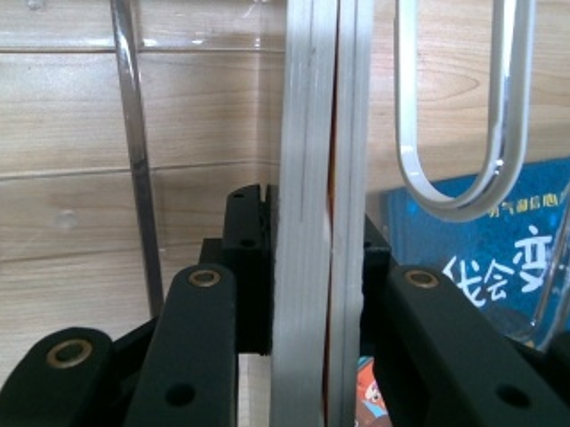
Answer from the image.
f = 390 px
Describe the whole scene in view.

A black gripper reaches in from the bottom of the view, with its jaws on either side of a thin, pale, upright object seen edge-on. Clear plastic pieces stand on a light wood-grain surface to the left, and a rounded white loop is at the upper right. Beneath the loop lies a blue cover with white and yellow Chinese characters, and a bit of a colorful red picture shows near the bottom.

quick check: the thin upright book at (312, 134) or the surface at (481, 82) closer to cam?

the thin upright book at (312, 134)

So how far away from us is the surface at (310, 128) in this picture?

7.1 cm

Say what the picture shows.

The picture shows a black gripper holding a thin, pale, upright object above a light wood-grain surface, with clear plastic pieces, a white loop and a blue printed cover nearby.

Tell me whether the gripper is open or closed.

The gripper is closed around a thin, pale, upright object.

